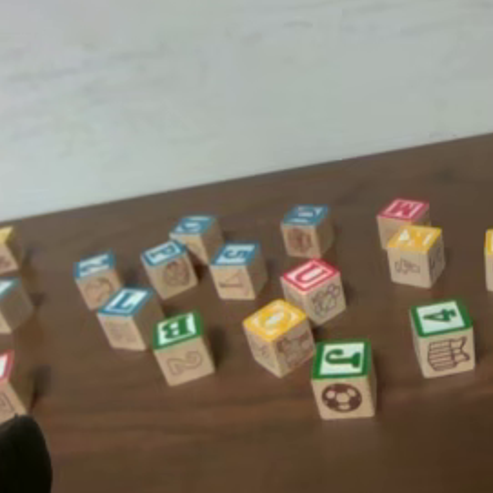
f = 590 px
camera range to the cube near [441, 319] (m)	0.331
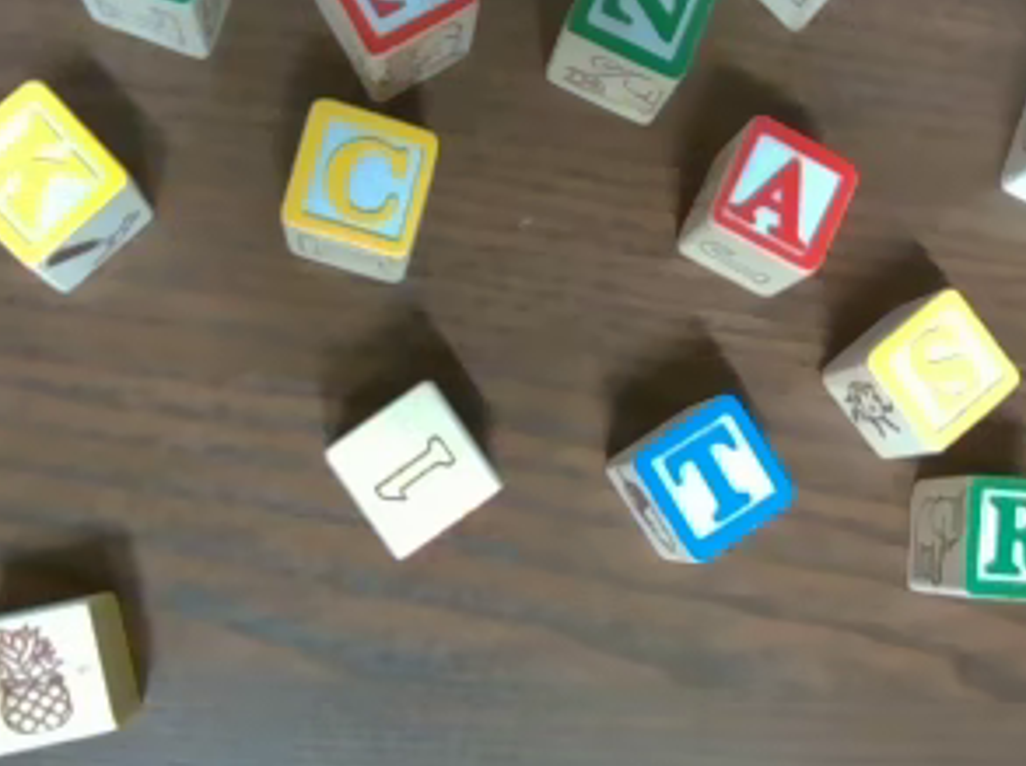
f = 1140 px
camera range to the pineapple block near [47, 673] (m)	0.248
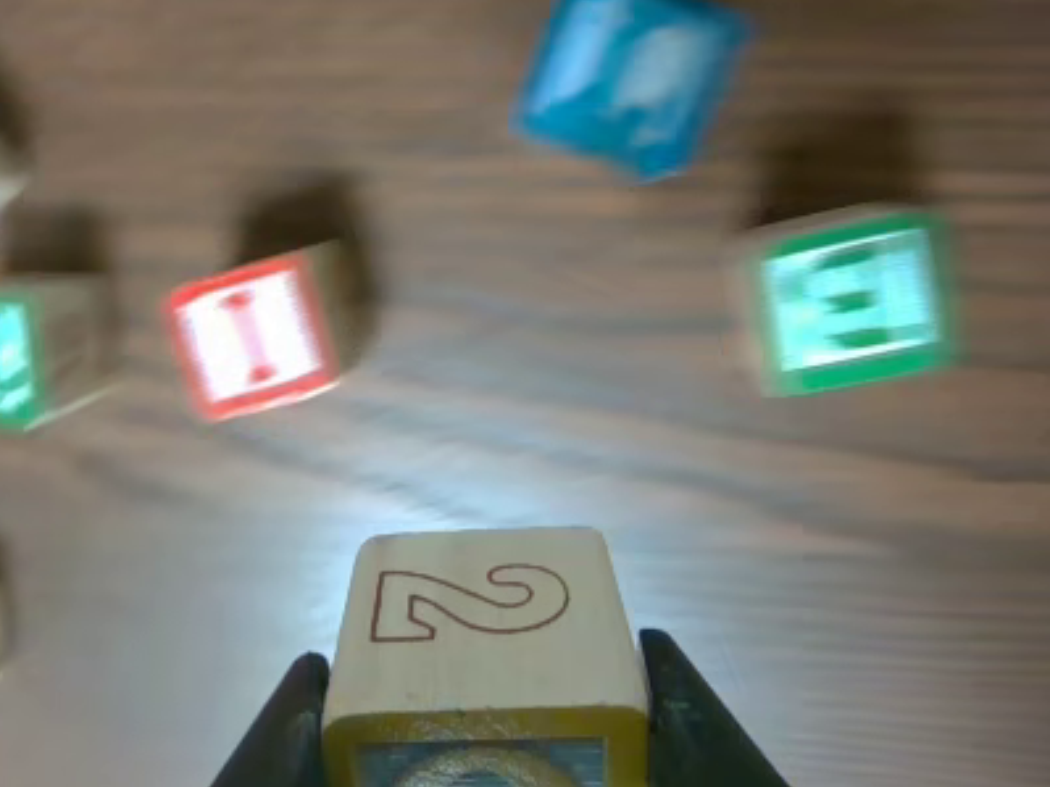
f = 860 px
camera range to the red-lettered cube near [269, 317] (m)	0.180
